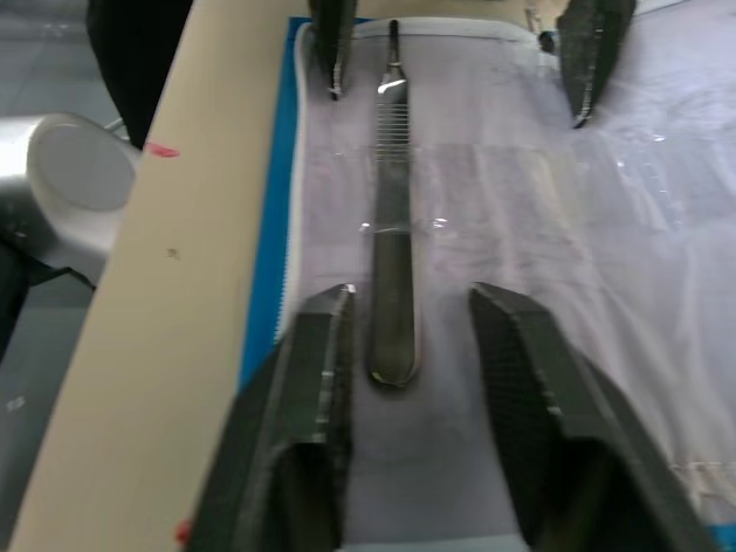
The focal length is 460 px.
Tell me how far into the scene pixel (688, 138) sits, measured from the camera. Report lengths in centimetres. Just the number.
13.7
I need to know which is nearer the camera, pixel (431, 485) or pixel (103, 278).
pixel (431, 485)
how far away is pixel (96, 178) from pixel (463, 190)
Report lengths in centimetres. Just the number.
25.5
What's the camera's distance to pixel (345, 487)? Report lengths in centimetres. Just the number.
7.9
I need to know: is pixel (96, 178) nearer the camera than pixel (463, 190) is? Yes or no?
No
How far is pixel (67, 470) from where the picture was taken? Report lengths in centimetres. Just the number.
9.1
